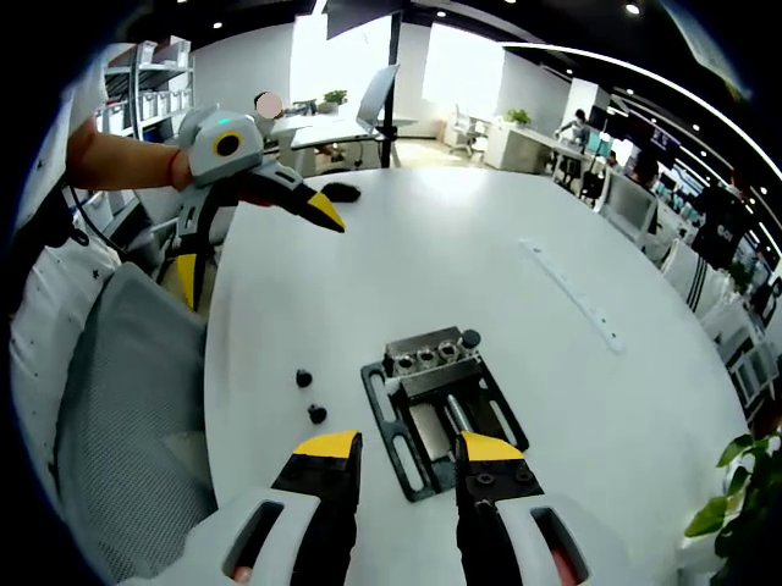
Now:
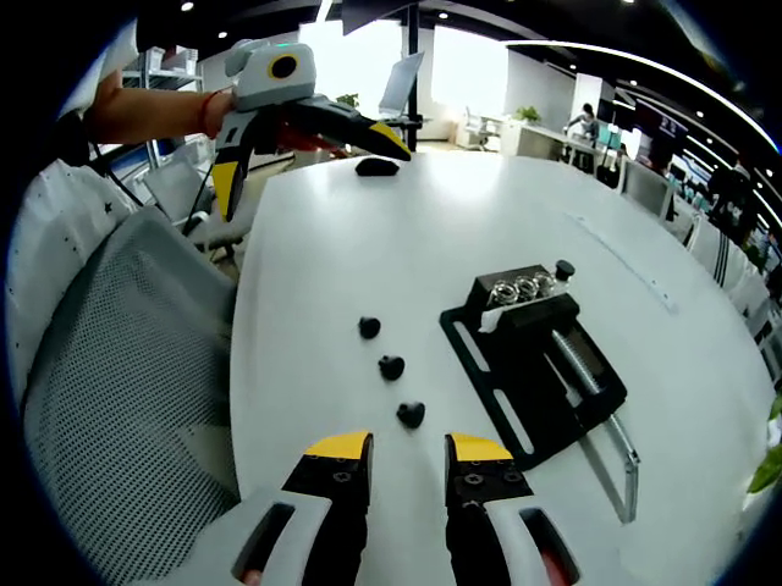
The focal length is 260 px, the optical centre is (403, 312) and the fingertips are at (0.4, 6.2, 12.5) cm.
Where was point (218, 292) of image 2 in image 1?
[192, 331]
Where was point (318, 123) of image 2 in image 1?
[268, 191]
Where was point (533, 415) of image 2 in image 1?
[424, 462]
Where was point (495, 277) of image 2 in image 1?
[402, 345]
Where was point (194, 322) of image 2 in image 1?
[174, 353]
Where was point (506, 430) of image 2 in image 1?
[400, 471]
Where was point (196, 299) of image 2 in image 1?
[174, 338]
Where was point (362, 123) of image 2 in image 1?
[302, 196]
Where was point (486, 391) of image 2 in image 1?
[389, 438]
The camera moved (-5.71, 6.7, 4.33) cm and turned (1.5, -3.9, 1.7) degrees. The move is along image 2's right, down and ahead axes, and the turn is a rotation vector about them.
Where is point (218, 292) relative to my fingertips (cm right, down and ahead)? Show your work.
Same point in image 1: (192, 331)
Lens distortion: too large to triangulate
Estimated depth ≈ 24.3 cm
Right of the camera ≈ -21.3 cm
Down from the camera ≈ -2.3 cm
Offset = (right, down, depth) - fingertips = (-21.3, -2.3, 24.3) - (0.4, 6.2, 12.5) = (-21.7, -8.5, 11.8) cm
Between the fingers? no
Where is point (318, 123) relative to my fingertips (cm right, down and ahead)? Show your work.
Same point in image 1: (268, 191)
Lens distortion: too large to triangulate
Estimated depth ≈ 18.7 cm
Right of the camera ≈ -8.0 cm
Down from the camera ≈ -17.8 cm
Offset = (right, down, depth) - fingertips = (-8.0, -17.8, 18.7) - (0.4, 6.2, 12.5) = (-8.4, -24.0, 6.2) cm
Between the fingers? no
